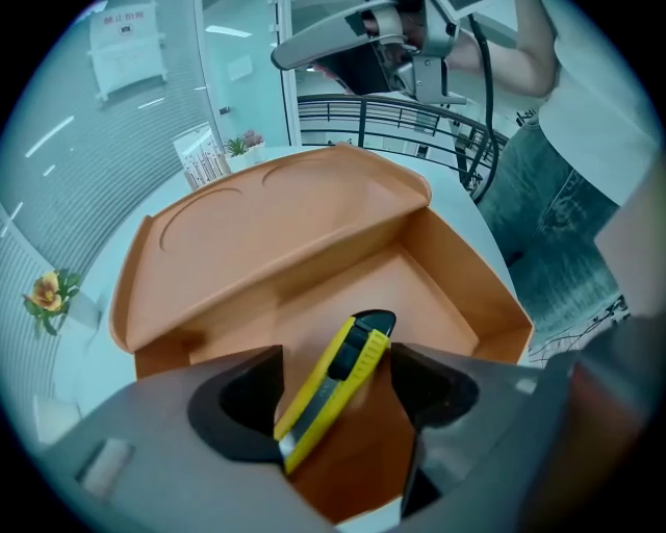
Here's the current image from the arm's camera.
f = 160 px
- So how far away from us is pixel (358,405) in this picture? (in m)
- About 0.09 meters.
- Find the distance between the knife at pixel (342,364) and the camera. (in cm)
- About 8 centimeters.
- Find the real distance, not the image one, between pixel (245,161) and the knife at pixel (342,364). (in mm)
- About 406 millimeters.
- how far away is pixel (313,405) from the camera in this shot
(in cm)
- About 7 centimeters.
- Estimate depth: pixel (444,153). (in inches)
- About 85 inches.
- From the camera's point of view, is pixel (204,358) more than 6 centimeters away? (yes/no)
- Yes.
